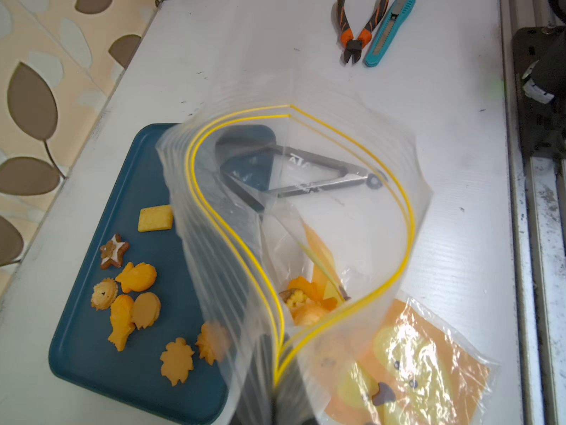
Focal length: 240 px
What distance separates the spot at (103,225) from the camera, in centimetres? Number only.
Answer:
37.1
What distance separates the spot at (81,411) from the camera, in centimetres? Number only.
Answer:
29.1
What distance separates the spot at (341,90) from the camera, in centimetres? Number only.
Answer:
38.2
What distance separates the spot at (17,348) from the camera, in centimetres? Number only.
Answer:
33.6
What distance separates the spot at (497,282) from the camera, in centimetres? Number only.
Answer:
26.3
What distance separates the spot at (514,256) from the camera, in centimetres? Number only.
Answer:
26.8
